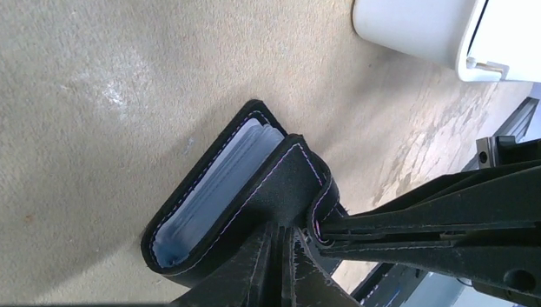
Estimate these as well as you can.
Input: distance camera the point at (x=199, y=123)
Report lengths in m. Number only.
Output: 0.140
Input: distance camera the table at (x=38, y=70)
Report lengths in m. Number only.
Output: 0.099
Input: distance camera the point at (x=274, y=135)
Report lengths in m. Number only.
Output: 0.160
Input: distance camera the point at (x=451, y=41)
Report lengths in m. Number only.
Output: 0.136
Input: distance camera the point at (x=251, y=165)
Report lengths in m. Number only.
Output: 0.155
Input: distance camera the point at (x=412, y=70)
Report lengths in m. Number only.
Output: 0.246
